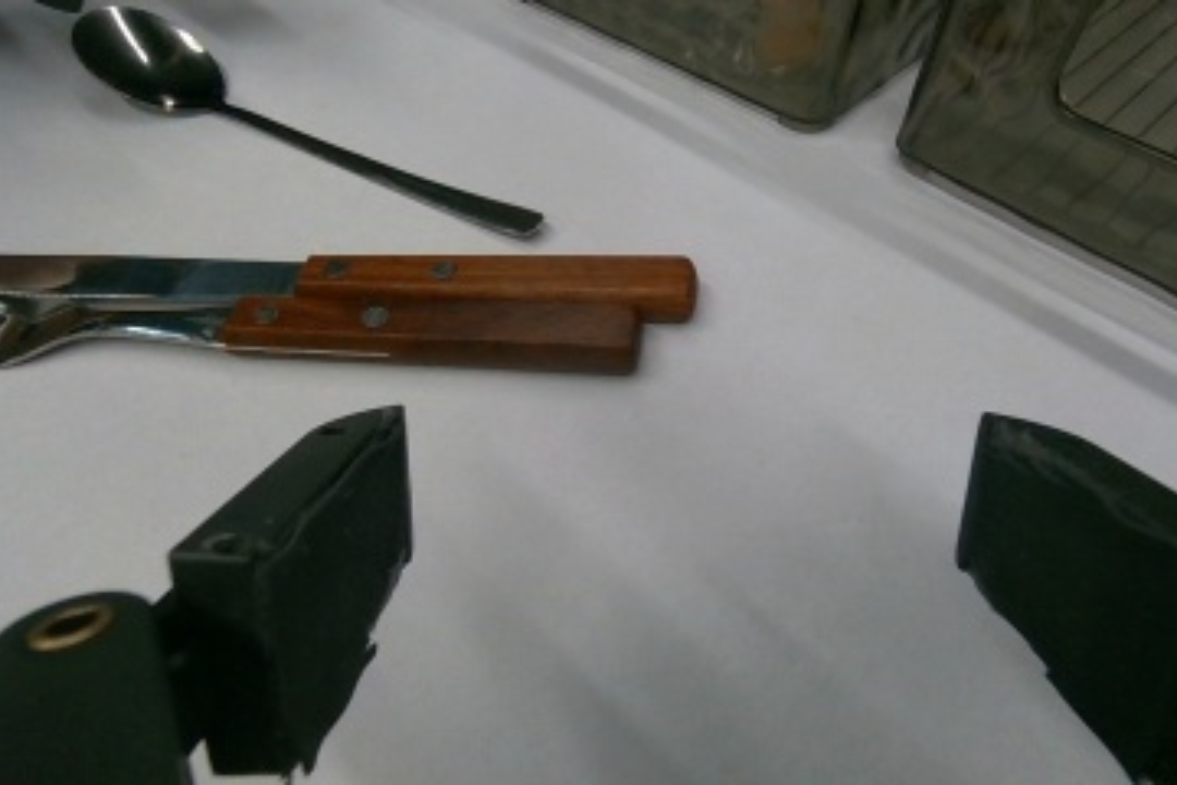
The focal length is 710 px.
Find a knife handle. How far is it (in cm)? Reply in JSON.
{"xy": [642, 282], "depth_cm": 16.7}
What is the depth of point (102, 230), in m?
0.201
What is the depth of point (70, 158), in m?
0.223
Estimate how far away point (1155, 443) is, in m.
0.151
